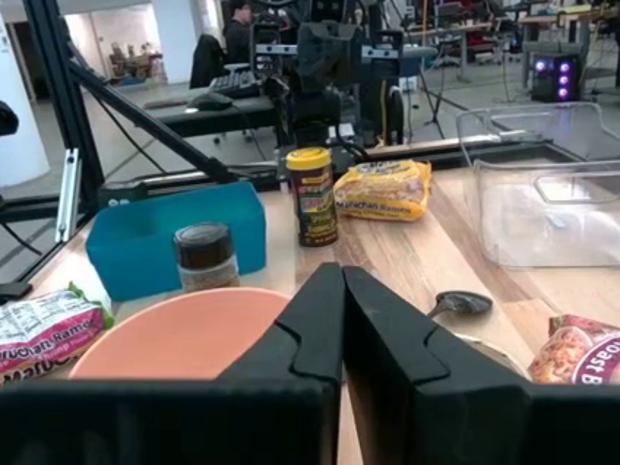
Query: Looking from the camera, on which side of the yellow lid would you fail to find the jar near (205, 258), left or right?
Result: Right.
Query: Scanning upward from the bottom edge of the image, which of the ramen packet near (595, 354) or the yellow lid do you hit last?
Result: The yellow lid.
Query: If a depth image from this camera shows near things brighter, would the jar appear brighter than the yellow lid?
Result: Yes.
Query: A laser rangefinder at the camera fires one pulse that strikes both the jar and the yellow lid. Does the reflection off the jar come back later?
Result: No.
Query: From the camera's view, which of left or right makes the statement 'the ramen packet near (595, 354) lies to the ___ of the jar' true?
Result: Right.
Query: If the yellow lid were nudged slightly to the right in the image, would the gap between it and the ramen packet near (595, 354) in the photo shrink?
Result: Yes.
